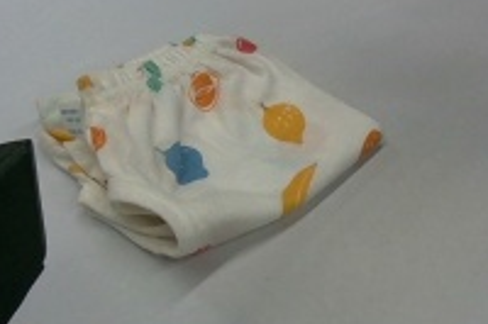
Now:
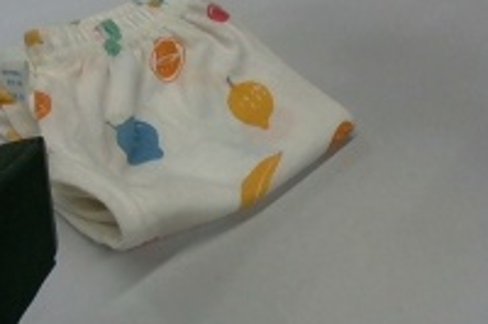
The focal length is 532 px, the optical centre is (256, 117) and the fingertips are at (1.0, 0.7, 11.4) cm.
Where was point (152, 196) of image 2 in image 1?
[202, 208]
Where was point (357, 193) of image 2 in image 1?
[391, 195]
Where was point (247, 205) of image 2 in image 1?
[289, 212]
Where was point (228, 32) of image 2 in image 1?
[257, 62]
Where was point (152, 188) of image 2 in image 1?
[201, 202]
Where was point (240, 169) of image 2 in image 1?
[279, 180]
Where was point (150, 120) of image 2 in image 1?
[193, 144]
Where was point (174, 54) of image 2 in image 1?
[210, 86]
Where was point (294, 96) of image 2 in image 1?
[323, 112]
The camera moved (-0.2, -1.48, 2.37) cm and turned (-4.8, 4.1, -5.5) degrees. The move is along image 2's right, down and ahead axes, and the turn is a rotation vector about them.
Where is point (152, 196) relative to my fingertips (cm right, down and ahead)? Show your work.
In image 1: (202, 208)
Lens distortion: small
Without the rotation = (202, 208) rotated by (4.8, -4.1, 5.5) degrees = (158, 156)
Parallax in y = 156 − 196 = -40 px
Pixels from centre = 156 − 117 = 39 px
Depth = (focal length × move down − pixels from centre × move ahead) / parallax = (532 × (-1.48) − 39 × 2.37) / (-40) = (-787.36 − 92.43) / (-40) = -879.79 / (-40) = 22.0 cm
Right of the camera = (x − centre x) × depth / focal length = (152 − 256) × 22.0 / 532 = -4.3 cm
Down from the camera = (y − centre y) × depth / focal length = (196 − 117) × 22.0 / 532 = 3.3 cm
Offset = (right, down, depth) − fingertips = (-4.3, 3.3, 22.0) − (1.0, 0.7, 11.4) = (-5.3, 2.6, 10.6) cm
Is that point where the fingertips would close? no
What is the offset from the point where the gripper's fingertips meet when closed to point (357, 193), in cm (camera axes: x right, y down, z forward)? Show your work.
In image 1: (391, 195)
Lens distortion: small
Without the rotation = (391, 195) rotated by (4.8, -4.1, 5.5) degrees = (344, 160)
Parallax in y = 160 − 193 = -33 px
Pixels from centre = 160 − 117 = 43 px
Depth = (focal length × move down − pixels from centre × move ahead) / parallax = (532 × (-1.48) − 43 × 2.37) / (-33) = (-787.36 − 101.91) / (-33) = -889.27 / (-33) = 26.9 cm
Right of the camera = (x − centre x) × depth / focal length = (357 − 256) × 26.9 / 532 = 5.1 cm
Down from the camera = (y − centre y) × depth / focal length = (193 − 117) × 26.9 / 532 = 3.8 cm
Offset = (right, down, depth) − fingertips = (5.1, 3.8, 26.9) − (1.0, 0.7, 11.4) = (4.1, 3.1, 15.5) cm
Is that point where the fingertips would close? no
